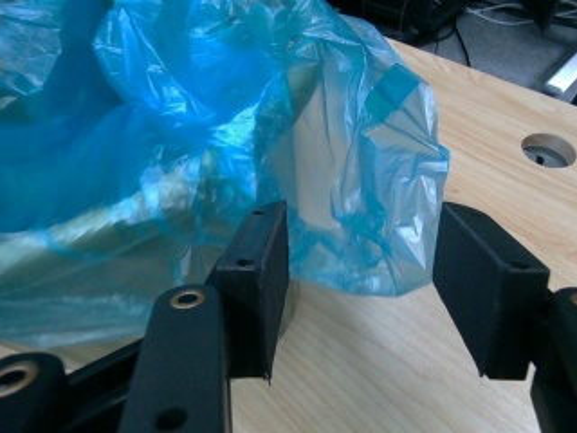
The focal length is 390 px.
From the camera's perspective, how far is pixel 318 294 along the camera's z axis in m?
0.29

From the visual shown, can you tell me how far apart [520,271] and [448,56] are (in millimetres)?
1705

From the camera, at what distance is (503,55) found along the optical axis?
4.902ft

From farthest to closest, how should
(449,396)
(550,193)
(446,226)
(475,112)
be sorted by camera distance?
(475,112) → (550,193) → (449,396) → (446,226)

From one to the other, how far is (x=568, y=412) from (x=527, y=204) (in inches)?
12.30

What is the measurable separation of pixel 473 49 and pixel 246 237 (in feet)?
5.86

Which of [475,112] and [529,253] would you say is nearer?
[529,253]

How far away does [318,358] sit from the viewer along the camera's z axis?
264 millimetres

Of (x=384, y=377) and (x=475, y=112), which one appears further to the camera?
(x=475, y=112)

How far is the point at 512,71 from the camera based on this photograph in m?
1.42

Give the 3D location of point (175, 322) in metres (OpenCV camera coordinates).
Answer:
(-0.018, 0.017, 0.064)

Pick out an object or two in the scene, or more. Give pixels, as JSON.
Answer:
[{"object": "bag", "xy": [366, 208]}]

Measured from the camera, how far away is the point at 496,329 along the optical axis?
0.07m

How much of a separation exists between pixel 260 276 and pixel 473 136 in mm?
375

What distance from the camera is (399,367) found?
0.25m

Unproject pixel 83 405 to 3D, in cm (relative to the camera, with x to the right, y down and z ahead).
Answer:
(-3.2, 3.0, 6.4)

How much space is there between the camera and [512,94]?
0.41 meters

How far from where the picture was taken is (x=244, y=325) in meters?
0.07
